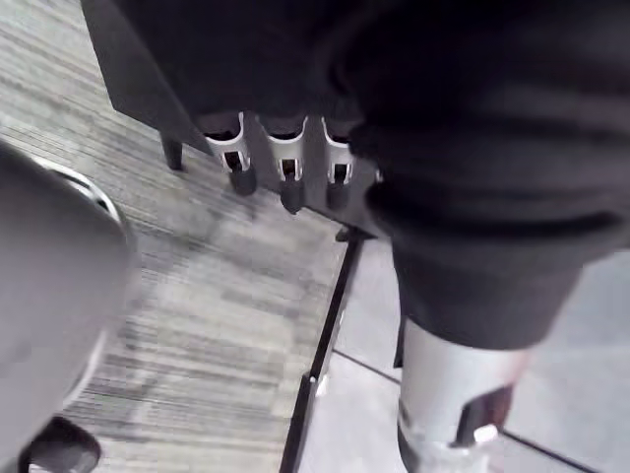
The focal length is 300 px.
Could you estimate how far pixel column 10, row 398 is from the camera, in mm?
95mm
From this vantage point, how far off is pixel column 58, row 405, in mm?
126mm
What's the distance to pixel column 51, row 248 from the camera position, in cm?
8.8cm
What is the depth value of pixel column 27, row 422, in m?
0.108m
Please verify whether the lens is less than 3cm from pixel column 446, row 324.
No
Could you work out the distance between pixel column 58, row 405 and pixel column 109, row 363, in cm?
46.6cm
